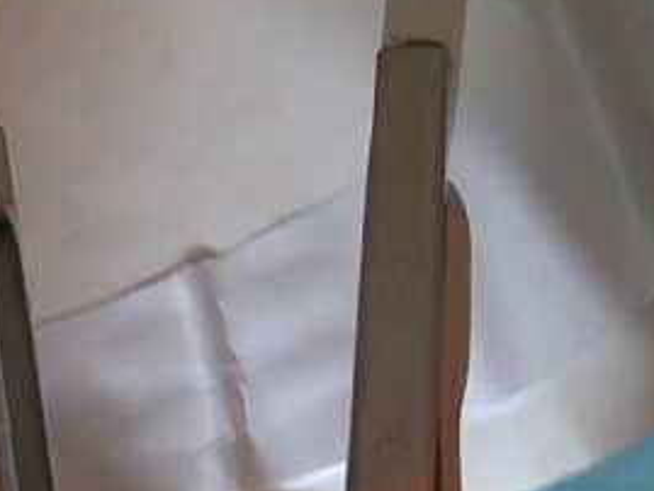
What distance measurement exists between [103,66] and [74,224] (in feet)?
0.14

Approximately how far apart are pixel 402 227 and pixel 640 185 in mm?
101

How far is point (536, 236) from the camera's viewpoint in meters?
0.19

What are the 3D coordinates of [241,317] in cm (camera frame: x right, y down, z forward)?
(-2.2, 1.8, 23.7)

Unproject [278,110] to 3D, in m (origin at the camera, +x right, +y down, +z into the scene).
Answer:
(-0.012, -0.031, 0.227)

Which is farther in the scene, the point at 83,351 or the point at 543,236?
the point at 83,351

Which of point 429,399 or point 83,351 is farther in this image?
point 83,351

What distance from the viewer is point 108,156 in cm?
24.1

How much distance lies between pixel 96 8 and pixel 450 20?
6.07 inches

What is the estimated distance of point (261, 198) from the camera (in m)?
0.23

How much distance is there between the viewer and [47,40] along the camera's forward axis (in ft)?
0.79

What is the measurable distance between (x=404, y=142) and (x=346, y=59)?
126 mm

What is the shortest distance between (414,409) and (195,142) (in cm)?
16.1

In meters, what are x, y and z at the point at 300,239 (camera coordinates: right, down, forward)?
(-0.007, -0.001, 0.229)

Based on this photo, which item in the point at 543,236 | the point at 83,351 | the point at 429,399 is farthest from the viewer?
the point at 83,351

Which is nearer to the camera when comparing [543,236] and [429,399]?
[429,399]

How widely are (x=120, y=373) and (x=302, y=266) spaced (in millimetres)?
60

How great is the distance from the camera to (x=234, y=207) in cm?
23.4

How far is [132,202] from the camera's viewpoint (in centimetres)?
24.1

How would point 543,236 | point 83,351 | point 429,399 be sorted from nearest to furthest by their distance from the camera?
point 429,399 → point 543,236 → point 83,351

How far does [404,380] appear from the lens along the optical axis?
0.281ft

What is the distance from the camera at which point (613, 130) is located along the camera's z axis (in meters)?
0.18

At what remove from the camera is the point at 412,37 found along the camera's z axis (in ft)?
0.34
